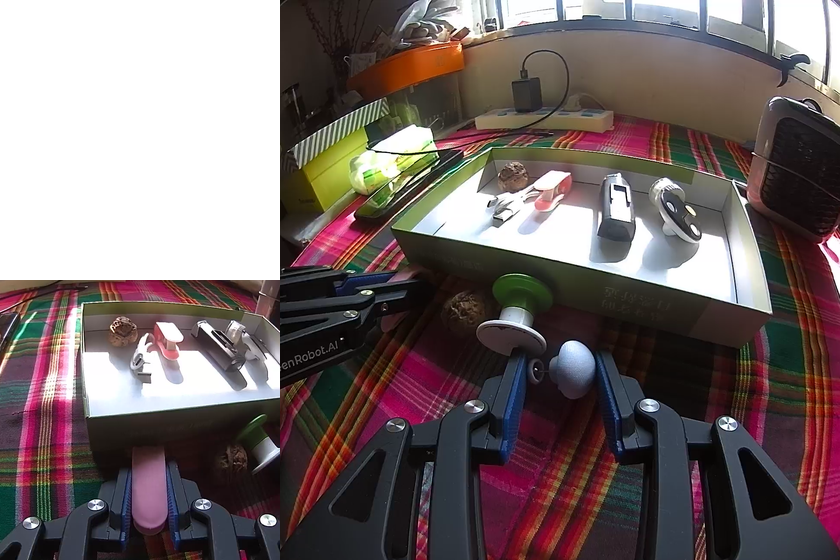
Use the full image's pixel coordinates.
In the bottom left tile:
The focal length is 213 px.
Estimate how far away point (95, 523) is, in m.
0.07
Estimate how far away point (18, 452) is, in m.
0.12
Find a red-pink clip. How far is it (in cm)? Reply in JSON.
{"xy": [169, 340], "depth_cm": 18.4}
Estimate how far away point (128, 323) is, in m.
0.18
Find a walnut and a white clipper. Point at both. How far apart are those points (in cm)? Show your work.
Walnut: pixel (122, 332), depth: about 18.5 cm
White clipper: pixel (141, 357), depth: about 17.7 cm
Difference across the image: about 3.2 cm
Depth difference = 18.5 - 17.7 = 0.8 cm
Straight-line distance = sqrt(difference across the image^2 + depth difference^2) = sqrt(3.2^2 + 0.8^2) = 3.3 cm
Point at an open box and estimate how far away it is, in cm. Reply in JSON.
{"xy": [148, 427], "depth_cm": 12.3}
